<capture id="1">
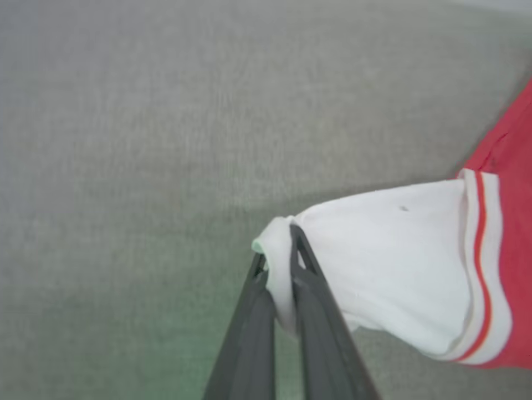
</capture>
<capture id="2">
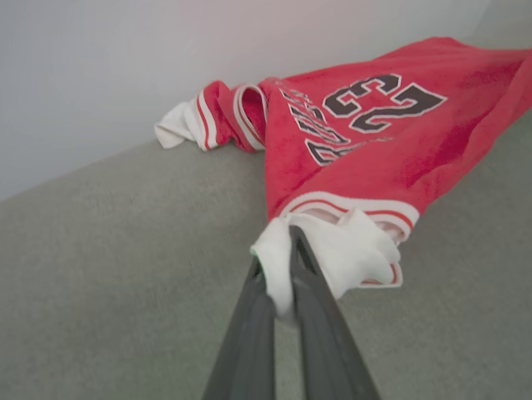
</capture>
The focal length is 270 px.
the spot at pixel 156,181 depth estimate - 26.4 cm
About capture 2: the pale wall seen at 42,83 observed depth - 31.9 cm
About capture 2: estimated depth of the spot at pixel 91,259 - 23.3 cm
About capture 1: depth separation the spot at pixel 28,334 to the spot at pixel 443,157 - 3.4 cm
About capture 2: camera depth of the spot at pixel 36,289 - 22.6 cm
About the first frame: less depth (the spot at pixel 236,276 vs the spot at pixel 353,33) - The spot at pixel 236,276
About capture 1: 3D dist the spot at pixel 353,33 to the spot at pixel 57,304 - 29.3 cm
